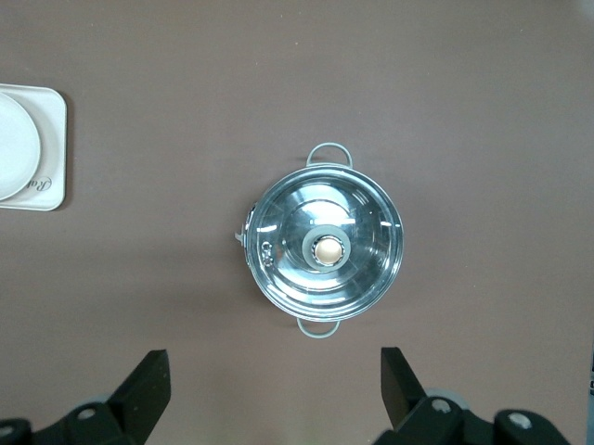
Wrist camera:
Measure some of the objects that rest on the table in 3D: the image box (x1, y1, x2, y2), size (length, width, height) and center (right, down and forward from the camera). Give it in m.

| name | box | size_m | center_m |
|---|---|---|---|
| silver metal pot | [236, 143, 403, 338] | [0.279, 0.260, 0.161] | [0.048, 0.050, 0.599] |

